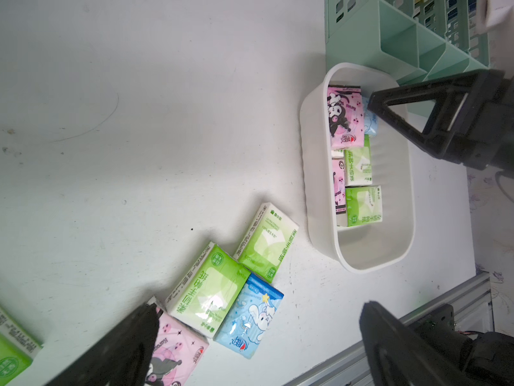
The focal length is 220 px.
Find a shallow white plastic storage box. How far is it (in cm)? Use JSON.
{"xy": [368, 239], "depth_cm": 35.2}
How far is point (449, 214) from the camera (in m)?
0.497
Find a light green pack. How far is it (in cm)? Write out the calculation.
Pixel: (261, 252)
Edges: (251, 270), (281, 212)
Apparent span = √((281 − 251)² + (270 − 212)²) = 65 px
Real span ≈ 7.1 cm
Distance from the camera = focal length × real span ÷ apparent span = 220 × 7.1 ÷ 65 = 24.0 cm
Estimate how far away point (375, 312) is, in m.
0.087
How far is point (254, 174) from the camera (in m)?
0.278
